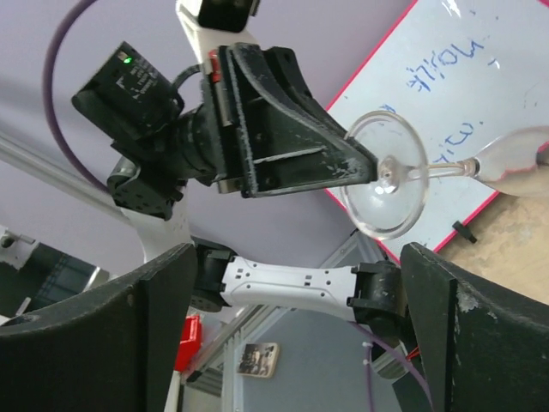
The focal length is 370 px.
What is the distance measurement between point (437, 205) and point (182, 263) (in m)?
0.52

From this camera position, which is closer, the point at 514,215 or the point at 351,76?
the point at 514,215

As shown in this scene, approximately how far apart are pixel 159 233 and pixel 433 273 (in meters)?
0.37

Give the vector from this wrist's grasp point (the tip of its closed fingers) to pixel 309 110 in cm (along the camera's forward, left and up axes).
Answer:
(9.1, -1.3, 7.9)

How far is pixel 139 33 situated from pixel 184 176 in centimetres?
36.7

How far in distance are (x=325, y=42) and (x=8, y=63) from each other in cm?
49.3

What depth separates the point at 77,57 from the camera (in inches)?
23.59

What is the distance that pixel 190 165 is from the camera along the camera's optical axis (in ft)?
1.01

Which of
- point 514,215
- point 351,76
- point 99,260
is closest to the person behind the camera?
point 514,215

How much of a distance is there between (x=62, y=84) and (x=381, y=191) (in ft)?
1.97

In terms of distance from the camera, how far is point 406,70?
57.7 centimetres

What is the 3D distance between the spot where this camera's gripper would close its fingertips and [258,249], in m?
0.69

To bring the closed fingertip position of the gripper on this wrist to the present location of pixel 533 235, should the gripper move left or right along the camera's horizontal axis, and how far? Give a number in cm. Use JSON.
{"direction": "right", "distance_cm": 34.6}

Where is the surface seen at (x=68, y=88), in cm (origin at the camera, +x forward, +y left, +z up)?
(62.4, 33.1, 18.8)

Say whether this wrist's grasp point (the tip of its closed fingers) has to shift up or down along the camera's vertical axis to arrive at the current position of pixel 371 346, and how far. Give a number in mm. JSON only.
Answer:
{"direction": "down", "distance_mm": 215}

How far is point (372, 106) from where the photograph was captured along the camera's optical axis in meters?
0.60

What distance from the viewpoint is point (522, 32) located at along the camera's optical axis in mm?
505

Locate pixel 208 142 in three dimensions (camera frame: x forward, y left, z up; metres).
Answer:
(0.277, 0.047, 0.046)

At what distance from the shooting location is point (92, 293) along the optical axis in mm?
98

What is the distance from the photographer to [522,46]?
506mm

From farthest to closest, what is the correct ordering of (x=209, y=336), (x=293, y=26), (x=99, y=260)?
(x=209, y=336), (x=99, y=260), (x=293, y=26)

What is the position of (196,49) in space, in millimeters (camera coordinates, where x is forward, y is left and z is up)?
(253, 51, 104)

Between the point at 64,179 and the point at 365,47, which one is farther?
the point at 64,179

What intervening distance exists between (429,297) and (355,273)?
39.1 centimetres

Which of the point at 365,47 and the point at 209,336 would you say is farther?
the point at 209,336

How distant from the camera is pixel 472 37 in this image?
1.751 feet

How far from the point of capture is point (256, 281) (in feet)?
1.75
